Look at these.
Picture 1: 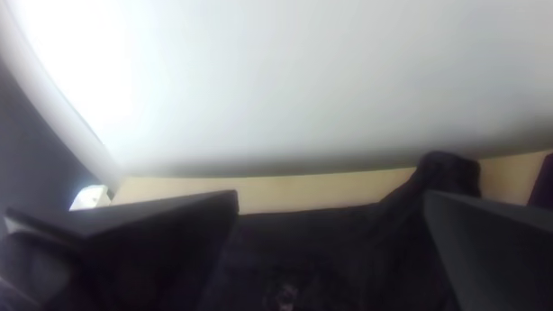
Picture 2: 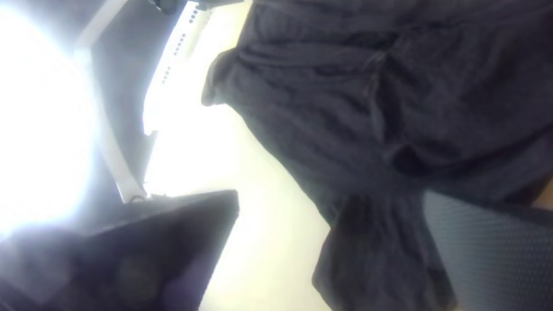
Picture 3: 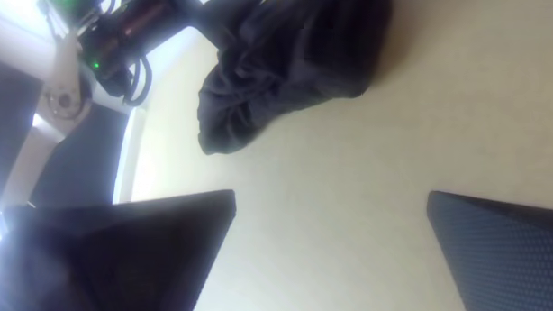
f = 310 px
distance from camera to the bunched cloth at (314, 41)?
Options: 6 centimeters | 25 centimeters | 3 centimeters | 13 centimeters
25 centimeters

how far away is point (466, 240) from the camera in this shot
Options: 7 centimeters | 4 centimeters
7 centimeters

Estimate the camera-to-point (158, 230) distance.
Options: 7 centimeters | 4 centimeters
7 centimeters

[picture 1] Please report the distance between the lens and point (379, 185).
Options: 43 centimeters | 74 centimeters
43 centimeters

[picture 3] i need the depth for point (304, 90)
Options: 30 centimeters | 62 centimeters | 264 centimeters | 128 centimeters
30 centimeters

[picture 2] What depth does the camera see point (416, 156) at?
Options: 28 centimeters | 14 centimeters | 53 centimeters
28 centimeters

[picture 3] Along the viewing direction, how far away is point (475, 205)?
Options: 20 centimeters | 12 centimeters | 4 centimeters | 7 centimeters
7 centimeters

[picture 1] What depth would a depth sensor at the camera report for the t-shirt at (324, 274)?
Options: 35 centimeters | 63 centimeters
35 centimeters

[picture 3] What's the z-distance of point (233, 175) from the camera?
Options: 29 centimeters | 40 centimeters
40 centimeters

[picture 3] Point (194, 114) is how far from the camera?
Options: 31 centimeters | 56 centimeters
56 centimeters

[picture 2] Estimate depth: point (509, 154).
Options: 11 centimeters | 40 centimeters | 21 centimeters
21 centimeters

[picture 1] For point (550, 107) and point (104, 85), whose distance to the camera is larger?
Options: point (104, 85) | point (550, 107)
point (104, 85)

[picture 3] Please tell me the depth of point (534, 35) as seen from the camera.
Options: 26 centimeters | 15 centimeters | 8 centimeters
15 centimeters

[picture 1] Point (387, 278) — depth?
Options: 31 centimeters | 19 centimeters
31 centimeters

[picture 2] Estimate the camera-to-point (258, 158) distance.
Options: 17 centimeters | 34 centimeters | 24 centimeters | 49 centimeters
49 centimeters

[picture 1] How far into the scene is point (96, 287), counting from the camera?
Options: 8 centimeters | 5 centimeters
5 centimeters

